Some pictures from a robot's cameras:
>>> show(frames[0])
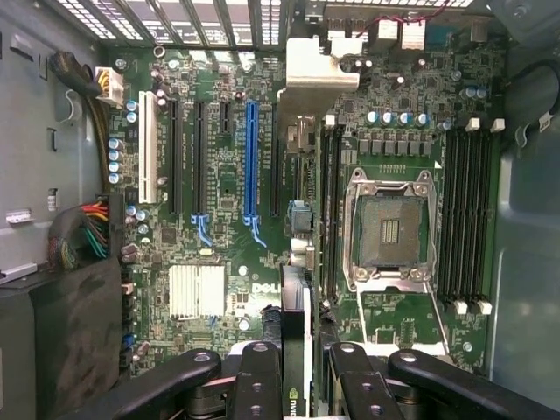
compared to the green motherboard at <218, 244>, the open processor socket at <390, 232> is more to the right in this shot.
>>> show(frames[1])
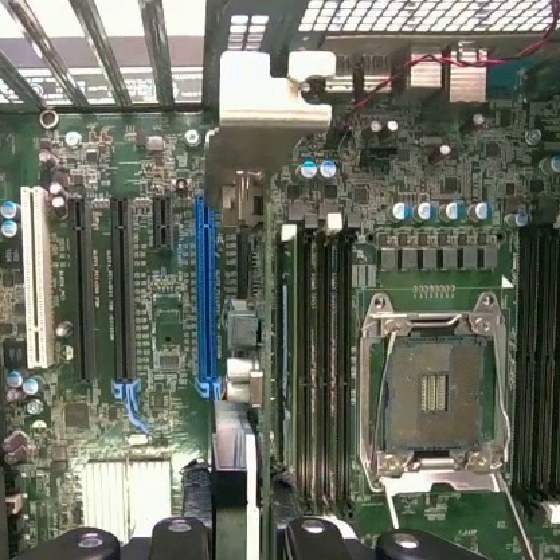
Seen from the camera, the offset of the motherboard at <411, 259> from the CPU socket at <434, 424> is 1.6 cm to the left, 8.4 cm up and 1.1 cm back.
